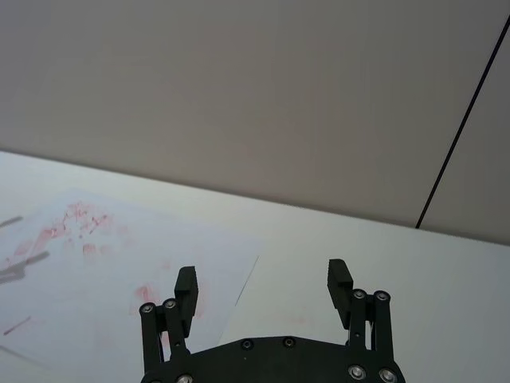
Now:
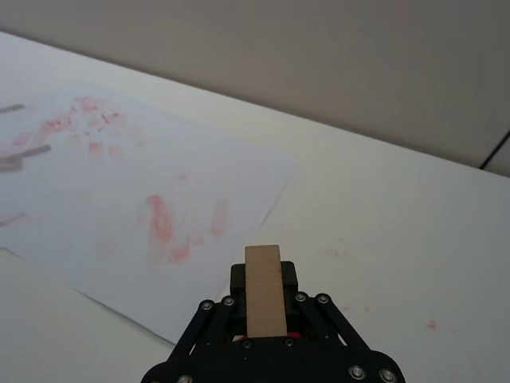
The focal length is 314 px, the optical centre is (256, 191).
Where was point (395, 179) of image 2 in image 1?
[345, 247]
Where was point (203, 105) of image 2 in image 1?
[179, 199]
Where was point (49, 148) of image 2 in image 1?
[47, 254]
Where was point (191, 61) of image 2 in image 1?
[167, 162]
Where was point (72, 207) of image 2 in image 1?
[71, 306]
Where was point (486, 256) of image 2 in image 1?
[424, 306]
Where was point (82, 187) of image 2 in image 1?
[79, 286]
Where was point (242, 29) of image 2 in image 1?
[207, 137]
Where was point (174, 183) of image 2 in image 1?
[159, 274]
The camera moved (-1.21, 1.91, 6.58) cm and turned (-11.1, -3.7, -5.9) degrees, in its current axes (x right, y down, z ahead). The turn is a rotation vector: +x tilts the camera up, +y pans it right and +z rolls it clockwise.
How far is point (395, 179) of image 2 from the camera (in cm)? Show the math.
In image 1: (345, 247)
Lens distortion: small
Corrected for the turn = (345, 247) rotated by (11.1, 3.7, 5.9) degrees = (362, 196)
Disparity in x = 362 - 395 = -33 px
Pixels from centre = 362 - 256 = 106 px
Depth = (focal length * move right - pixels from centre * move ahead) / disparity = (314 * (-1.21) - 106 * 6.58) / (-33) = (-379.94 - 697.48) / (-33) = -1077.42 / (-33) = 32.6 cm
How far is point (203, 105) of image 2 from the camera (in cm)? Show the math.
In image 1: (179, 199)
Lens distortion: small
Corrected for the turn = (179, 199) rotated by (11.1, 3.7, 5.9) degrees = (202, 131)
Disparity in y = 131 - 105 = 26 px
Pixels from centre = 131 - 191 = -60 px
Depth = (focal length * move down - pixels from centre * move ahead) / disparity = (314 * 1.91 - (-60) * 6.58) / 26 = (599.74 - (-394.8)) / 26 = 994.54 / 26 = 38.3 cm
